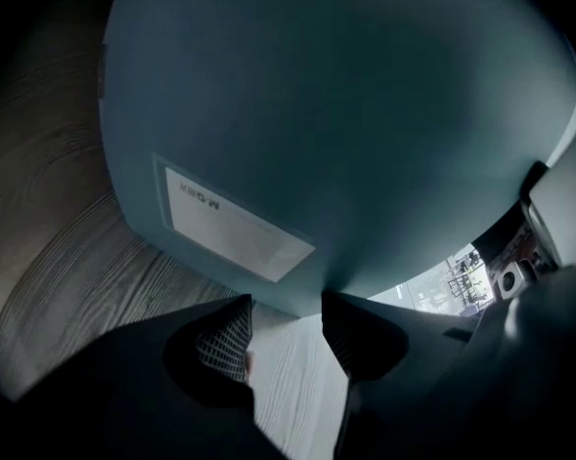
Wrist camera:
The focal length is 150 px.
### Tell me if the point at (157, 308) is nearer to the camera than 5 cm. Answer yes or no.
No

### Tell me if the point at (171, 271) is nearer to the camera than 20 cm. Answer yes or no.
Yes

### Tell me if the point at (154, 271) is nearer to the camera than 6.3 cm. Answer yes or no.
No

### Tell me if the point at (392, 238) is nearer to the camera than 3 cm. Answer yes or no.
No

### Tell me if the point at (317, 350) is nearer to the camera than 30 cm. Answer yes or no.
Yes

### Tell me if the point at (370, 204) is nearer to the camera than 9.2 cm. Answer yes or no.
Yes

